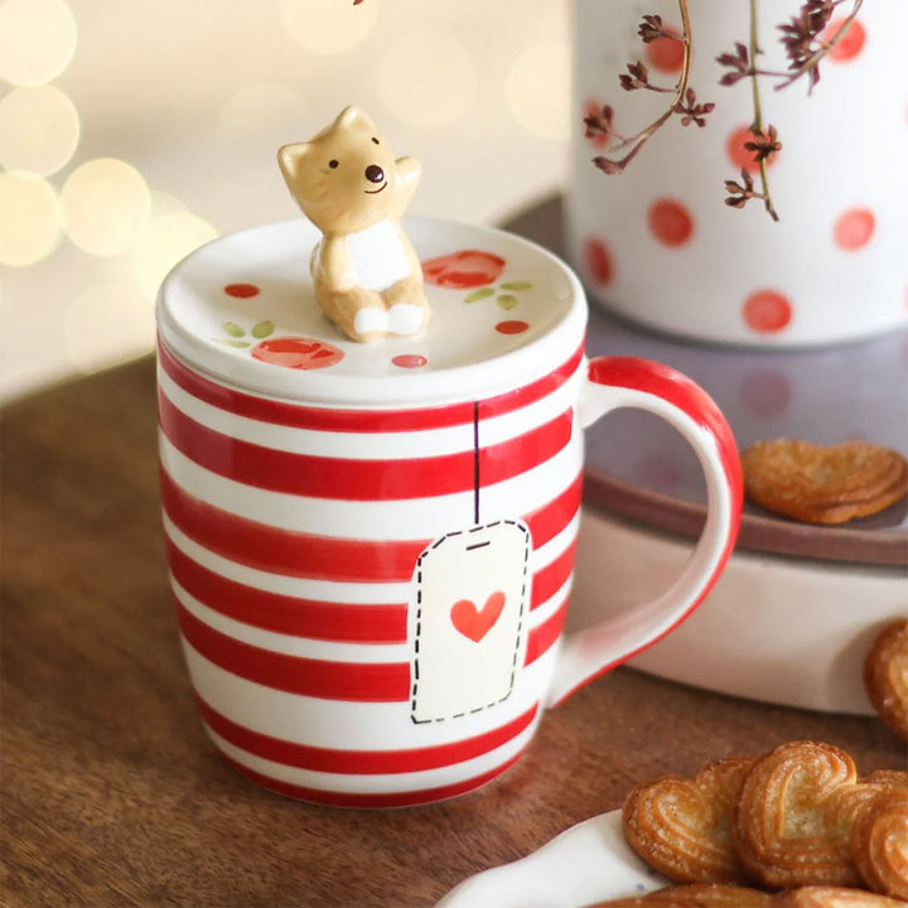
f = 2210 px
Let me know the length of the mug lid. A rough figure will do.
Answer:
4 inches
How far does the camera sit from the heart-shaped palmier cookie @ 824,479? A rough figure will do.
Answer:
20 inches
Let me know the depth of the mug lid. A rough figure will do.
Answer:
18 inches
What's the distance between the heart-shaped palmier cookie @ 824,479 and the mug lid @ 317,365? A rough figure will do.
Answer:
5 inches
